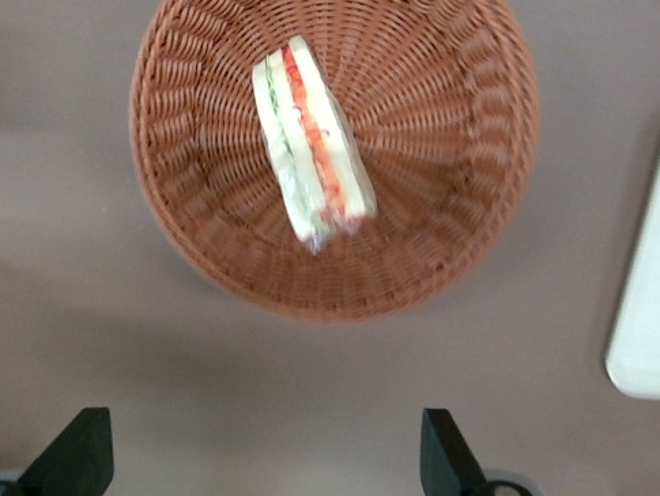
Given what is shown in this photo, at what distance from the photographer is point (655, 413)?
50.7 cm

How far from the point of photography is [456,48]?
0.395 m

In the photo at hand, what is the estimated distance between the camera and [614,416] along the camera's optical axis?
20.11 inches

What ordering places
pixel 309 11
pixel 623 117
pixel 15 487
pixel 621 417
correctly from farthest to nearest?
1. pixel 621 417
2. pixel 623 117
3. pixel 309 11
4. pixel 15 487

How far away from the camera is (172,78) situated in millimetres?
389

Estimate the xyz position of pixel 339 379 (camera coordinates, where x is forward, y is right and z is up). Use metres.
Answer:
(0.512, 0.009, -0.127)

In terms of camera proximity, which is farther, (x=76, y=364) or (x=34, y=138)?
(x=76, y=364)

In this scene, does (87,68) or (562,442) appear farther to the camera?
(562,442)

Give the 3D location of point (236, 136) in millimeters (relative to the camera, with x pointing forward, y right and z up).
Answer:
(423, -76, 89)

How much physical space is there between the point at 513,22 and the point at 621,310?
0.272 metres

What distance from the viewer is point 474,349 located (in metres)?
0.494

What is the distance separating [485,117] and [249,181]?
0.192 metres

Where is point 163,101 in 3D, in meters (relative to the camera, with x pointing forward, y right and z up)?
(0.392, -0.125, 0.110)

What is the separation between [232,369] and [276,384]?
0.046 m

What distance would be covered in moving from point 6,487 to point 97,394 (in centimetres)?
46.8

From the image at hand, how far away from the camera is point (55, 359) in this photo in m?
0.519

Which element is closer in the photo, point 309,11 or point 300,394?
point 309,11

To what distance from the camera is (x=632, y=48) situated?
403 mm

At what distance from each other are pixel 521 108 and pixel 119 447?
0.506 meters

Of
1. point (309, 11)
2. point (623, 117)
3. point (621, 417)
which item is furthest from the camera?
point (621, 417)

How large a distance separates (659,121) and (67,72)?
47.6 centimetres

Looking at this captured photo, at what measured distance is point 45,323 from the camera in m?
0.505

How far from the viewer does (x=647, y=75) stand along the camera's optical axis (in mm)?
409
